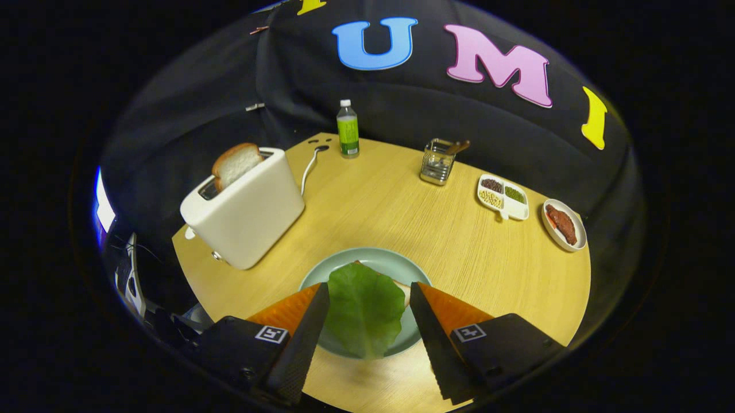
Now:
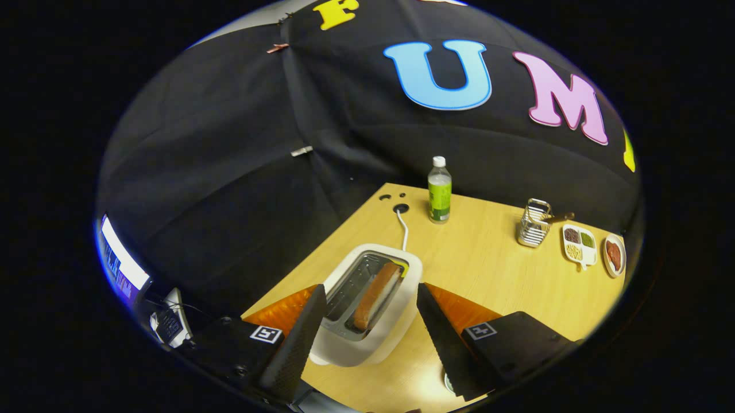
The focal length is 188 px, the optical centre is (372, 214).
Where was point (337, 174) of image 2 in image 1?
[283, 128]
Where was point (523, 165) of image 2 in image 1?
[441, 115]
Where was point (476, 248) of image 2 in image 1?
[372, 178]
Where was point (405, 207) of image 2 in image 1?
[326, 148]
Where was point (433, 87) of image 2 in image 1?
[362, 53]
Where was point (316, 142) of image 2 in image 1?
[268, 100]
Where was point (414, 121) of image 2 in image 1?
[345, 80]
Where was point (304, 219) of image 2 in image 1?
hidden
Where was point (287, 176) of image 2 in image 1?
[239, 129]
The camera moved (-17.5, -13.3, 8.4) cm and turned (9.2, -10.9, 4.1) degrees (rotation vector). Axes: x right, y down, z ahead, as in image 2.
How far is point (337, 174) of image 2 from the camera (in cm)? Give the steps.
Same point in image 1: (283, 128)
Lens distortion: too large to triangulate
Depth ≈ 95.7 cm
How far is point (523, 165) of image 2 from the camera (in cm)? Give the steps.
Same point in image 1: (441, 115)
Lens distortion: too large to triangulate
Depth ≈ 43.6 cm
